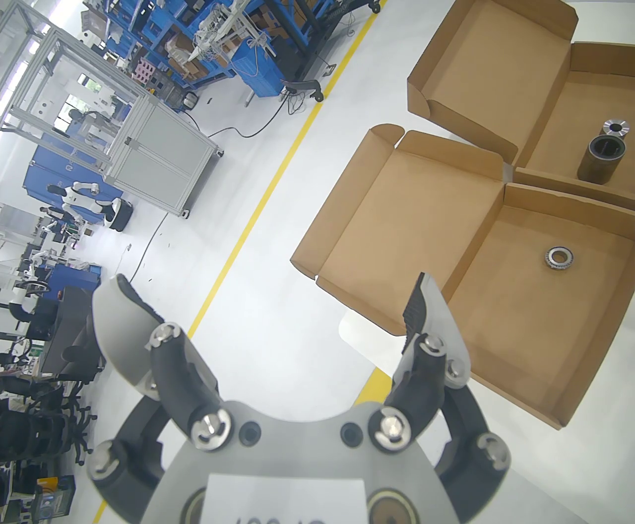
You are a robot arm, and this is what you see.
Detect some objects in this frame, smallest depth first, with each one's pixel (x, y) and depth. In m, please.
metal bearing ring: [557, 257], 0.357 m
open cardboard box: [538, 285], 0.363 m
blue plastic bin: [255, 67], 2.059 m
blue metal shelf: [151, 30], 2.751 m
blue cabinet: [61, 276], 3.079 m
open cardboard box: [194, 69], 3.385 m

